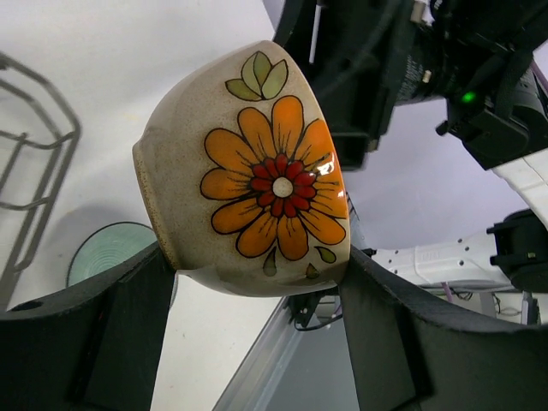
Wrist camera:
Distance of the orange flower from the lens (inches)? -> Looks like 4.4 inches.
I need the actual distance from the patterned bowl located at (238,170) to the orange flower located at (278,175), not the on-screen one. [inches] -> About 0.5 inches, straight-line.
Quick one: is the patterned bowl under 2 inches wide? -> No
